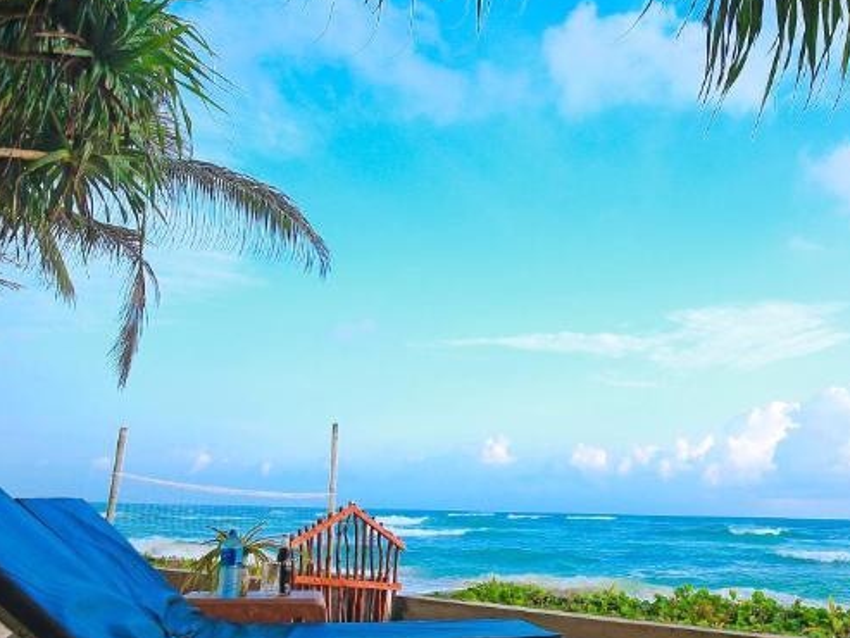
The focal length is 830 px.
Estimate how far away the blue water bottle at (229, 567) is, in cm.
376.1
